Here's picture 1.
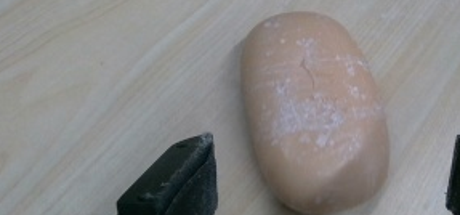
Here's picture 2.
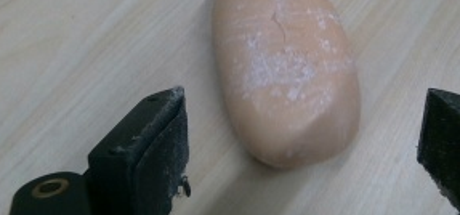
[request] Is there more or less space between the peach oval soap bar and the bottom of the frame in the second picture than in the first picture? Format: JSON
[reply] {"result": "more"}
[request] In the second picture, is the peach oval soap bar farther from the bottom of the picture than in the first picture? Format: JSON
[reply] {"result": "yes"}
